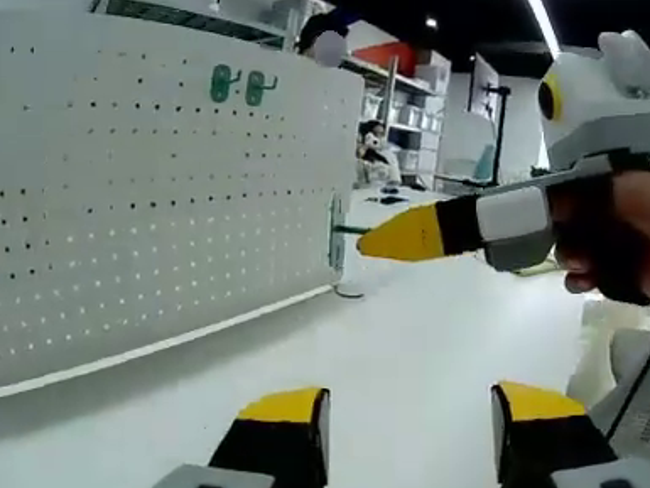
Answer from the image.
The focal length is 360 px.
From the viewpoint of this photo, the spot at pixel 448,399 is 0.35 metres away.
The spot at pixel 463,59 appears at a camera distance of 4.66 metres.
As the crow flies, the spot at pixel 358,36 to the spot at pixel 161,183 is 4.36 metres.
The offset in depth of the spot at pixel 510,151 relative to the spot at pixel 161,183 is 4.29 metres.
The spot at pixel 593,53 has a depth from the camera of 3.25 metres.
The range from the camera to the spot at pixel 358,36 is 3.91 metres.
The image puts the spot at pixel 563,276 at a depth of 0.74 metres.
Measured point to point, the spot at pixel 463,59 and the spot at pixel 510,151 are 1.62 metres apart.
